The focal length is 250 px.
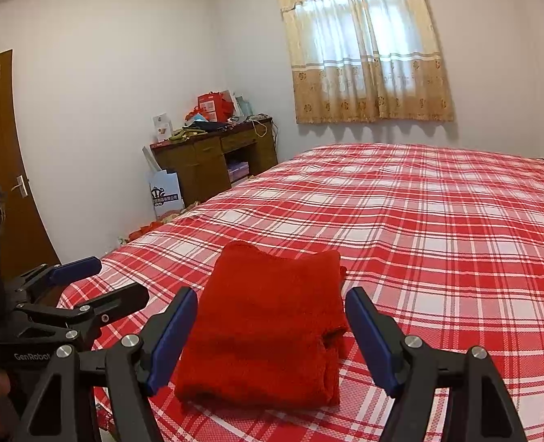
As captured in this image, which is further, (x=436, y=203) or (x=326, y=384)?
(x=436, y=203)

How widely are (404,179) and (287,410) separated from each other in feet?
2.392

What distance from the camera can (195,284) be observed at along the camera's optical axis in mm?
410

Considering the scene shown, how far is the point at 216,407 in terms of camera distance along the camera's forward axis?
19.0 cm

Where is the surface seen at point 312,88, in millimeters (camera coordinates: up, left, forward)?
(1250, -387, 2090)

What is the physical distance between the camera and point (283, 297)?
0.263 metres

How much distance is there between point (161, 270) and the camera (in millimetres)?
463

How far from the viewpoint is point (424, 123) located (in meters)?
1.731

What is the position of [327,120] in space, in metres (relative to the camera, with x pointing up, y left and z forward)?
(0.939, -0.520, 2.163)

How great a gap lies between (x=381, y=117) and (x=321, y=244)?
1.838 meters

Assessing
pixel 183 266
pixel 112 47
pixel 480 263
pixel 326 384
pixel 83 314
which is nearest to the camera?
pixel 83 314

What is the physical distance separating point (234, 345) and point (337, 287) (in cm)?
12.2

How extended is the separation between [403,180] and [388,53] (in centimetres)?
166.0

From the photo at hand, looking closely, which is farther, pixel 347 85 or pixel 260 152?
pixel 260 152

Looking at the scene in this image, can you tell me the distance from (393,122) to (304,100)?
862mm

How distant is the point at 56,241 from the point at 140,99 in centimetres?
139.1

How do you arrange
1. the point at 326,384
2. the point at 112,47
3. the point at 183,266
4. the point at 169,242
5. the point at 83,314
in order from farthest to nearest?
the point at 112,47
the point at 169,242
the point at 183,266
the point at 326,384
the point at 83,314

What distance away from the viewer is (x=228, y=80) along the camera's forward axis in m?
2.566

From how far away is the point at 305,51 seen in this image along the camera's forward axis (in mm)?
1958

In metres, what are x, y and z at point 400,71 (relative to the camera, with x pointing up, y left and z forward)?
(1.251, -1.074, 1.605)

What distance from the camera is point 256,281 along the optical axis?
30.1 centimetres

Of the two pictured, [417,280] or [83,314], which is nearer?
[83,314]

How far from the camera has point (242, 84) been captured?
2503mm
